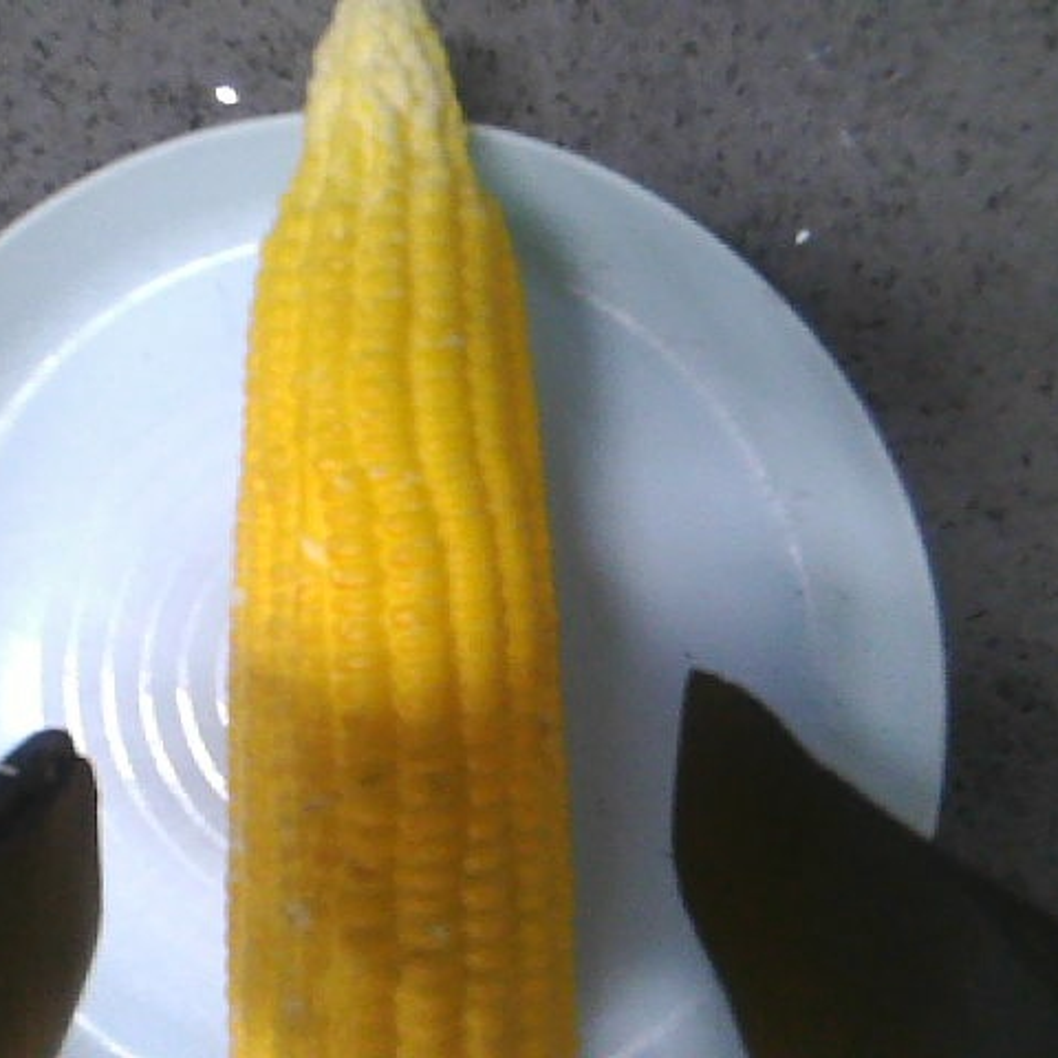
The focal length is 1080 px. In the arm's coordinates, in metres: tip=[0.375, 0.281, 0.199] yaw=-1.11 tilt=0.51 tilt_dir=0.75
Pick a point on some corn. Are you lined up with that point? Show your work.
Corn: pixel (402, 898)
Spot straight below the gripper: (426, 776)
Gap right in the image ≈ -0.004 m
Gap up in the image ≈ -0.014 m
Image right, in the arm's axes = (cos(yaw), sin(yaw)) = (cos(-1.11), sin(-1.11)) = (0.445, -0.896)
Image up, in the arm's axes = (-sin(yaw), cos(yaw)) = (0.896, 0.445)
Move = gap right × image right + gap up × image up = -0.004 × (0.445, -0.896) + (-0.014) × (0.896, 0.445) = (-0.014, -0.003) m
New position = tip + move = (0.375, 0.281) + (-0.014, -0.003) = (0.361, 0.278) m
Length of the move = √((-0.014)² + (-0.003)²) = 0.014 m
Lined up (within 0.02 m)? 0.014 < 0.02, so yes
